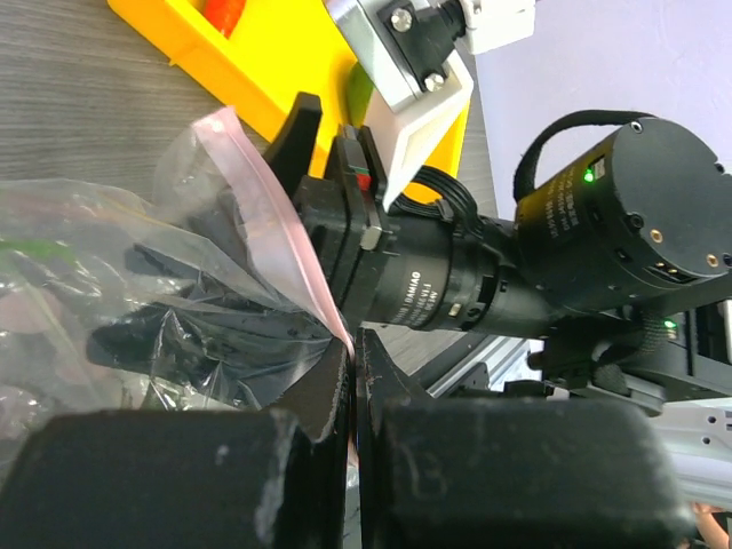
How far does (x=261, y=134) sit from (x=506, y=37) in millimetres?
272

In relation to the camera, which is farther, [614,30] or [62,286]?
[614,30]

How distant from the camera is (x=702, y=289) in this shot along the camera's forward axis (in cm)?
16.4

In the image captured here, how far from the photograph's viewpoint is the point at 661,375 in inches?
8.02

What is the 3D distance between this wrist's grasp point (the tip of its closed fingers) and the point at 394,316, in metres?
0.045

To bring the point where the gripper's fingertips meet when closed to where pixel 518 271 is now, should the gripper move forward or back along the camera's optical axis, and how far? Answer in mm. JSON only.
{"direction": "forward", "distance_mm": 43}

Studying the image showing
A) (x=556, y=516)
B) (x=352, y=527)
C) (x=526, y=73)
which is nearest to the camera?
(x=556, y=516)

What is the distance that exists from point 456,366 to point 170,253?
18.68 inches

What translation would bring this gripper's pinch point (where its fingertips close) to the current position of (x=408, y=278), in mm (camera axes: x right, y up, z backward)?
(20, 18, -33)

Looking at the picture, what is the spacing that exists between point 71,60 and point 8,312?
0.512 feet

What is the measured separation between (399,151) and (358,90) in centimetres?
32.2

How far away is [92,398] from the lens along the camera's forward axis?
10.05 inches

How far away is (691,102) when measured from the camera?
632 millimetres

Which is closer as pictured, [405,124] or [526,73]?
[405,124]

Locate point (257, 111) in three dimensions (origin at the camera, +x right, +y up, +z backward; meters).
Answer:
(-0.084, 0.127, -0.342)

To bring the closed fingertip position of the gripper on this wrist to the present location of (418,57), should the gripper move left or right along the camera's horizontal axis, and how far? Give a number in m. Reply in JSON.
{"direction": "right", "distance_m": 0.019}

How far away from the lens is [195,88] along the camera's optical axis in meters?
0.335

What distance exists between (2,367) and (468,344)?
0.559 meters

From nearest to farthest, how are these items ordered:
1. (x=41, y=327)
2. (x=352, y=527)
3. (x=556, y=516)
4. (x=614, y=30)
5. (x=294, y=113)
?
(x=556, y=516), (x=352, y=527), (x=294, y=113), (x=41, y=327), (x=614, y=30)

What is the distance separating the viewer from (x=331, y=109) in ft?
1.476

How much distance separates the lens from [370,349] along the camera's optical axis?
11.9 centimetres

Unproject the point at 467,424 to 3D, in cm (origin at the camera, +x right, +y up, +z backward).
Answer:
(0.7, -1.1, -3.3)

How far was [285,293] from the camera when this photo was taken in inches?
5.89

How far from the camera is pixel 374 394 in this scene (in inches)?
3.44

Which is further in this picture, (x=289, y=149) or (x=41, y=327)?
(x=41, y=327)

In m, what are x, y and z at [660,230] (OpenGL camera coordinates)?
(0.090, 0.014, -0.137)

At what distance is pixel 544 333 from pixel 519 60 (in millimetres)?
683
